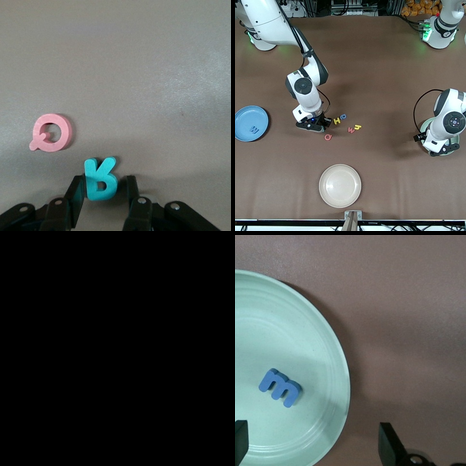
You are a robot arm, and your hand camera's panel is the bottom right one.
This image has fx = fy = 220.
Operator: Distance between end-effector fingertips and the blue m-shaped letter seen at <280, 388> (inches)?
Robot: 2.4 in
